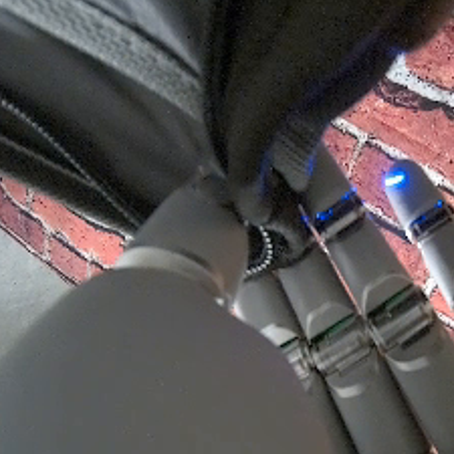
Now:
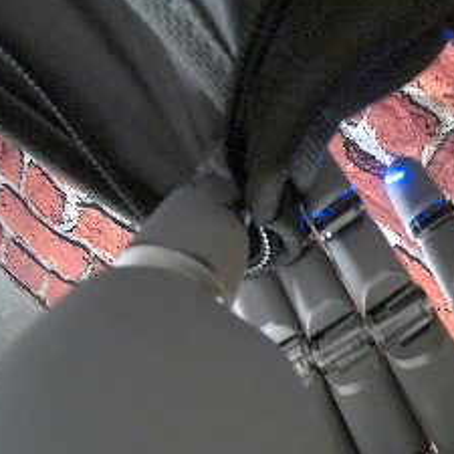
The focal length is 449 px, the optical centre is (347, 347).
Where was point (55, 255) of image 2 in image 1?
[94, 246]
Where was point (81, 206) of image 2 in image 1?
hidden
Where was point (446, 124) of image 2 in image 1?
out of view
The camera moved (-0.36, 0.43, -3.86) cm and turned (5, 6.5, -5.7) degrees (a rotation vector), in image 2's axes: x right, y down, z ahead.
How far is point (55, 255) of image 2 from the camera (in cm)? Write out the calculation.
Same point in image 1: (94, 246)
Lens distortion: small, but non-square pixels can throw off triangulation
Estimated depth ≈ 71.6 cm
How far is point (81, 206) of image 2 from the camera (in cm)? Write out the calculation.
Same point in image 1: hidden, so can't triangulate
Estimated depth ≈ 67.0 cm
